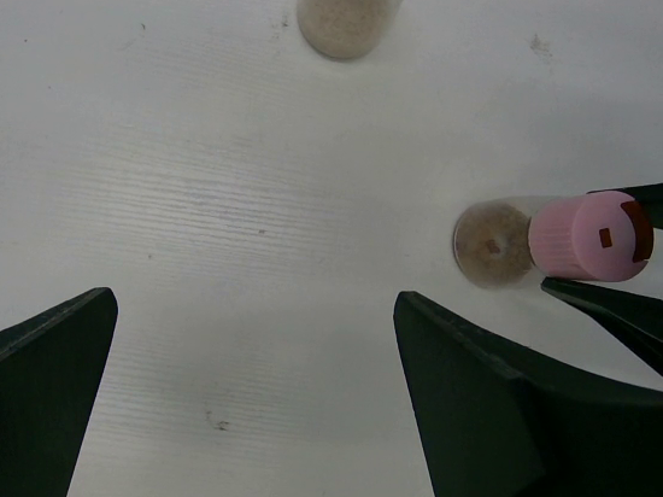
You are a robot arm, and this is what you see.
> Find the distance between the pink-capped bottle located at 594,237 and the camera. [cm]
About 23.1 centimetres from the camera.
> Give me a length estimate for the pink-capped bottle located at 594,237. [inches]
Roughly 4.4 inches.
